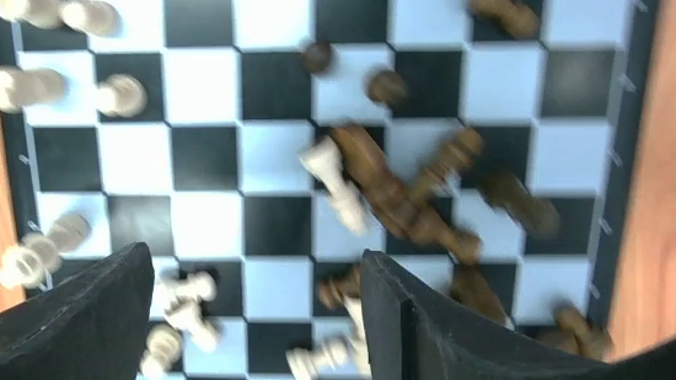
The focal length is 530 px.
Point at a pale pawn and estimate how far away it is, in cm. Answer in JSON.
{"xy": [118, 92], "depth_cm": 21.2}
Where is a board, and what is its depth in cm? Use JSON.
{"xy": [183, 178], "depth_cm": 23.9}
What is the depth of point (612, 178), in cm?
23.1
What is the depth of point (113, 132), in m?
0.235
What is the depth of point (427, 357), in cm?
8.0
